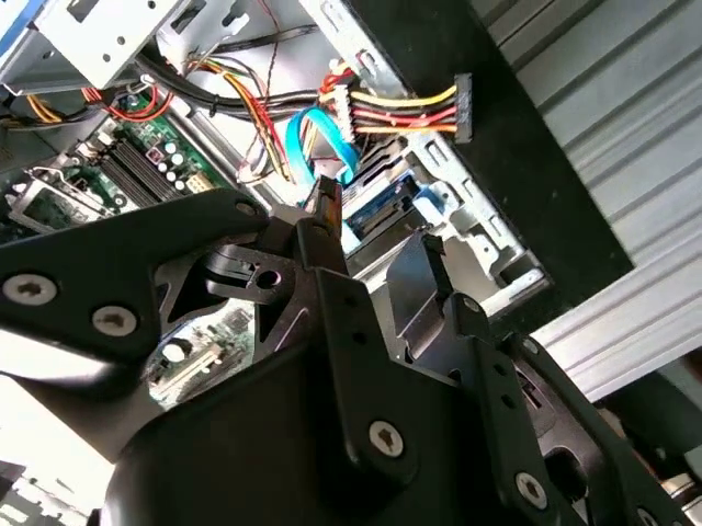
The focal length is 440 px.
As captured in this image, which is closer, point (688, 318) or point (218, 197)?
point (218, 197)

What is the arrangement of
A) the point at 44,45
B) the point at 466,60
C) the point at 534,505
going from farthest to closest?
the point at 44,45
the point at 466,60
the point at 534,505

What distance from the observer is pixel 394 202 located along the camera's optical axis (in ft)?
0.709

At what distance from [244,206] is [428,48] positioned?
106mm

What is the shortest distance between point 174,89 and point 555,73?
27.3cm

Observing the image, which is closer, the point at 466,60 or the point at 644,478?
the point at 644,478

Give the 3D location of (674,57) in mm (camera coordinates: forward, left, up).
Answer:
(318, -240, 151)

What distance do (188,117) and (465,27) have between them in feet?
0.812

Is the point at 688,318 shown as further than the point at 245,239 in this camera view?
Yes

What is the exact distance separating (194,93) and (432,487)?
27.4 centimetres

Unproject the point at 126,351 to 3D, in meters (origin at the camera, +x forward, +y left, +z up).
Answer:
(0.063, 0.032, -0.013)

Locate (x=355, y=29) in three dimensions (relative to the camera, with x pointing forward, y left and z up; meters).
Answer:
(0.165, -0.003, 0.089)

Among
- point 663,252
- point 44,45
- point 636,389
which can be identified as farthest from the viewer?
point 636,389

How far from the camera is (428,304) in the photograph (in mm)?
127

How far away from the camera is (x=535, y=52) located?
0.320m

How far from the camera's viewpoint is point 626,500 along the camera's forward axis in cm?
8.1

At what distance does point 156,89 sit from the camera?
1.049 feet

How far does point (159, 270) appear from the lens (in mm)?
80

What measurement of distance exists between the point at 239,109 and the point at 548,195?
20.3 centimetres

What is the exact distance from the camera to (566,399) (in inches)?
4.08

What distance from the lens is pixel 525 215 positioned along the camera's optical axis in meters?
0.194

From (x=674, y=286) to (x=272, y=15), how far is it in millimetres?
417

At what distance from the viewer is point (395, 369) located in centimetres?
7.9
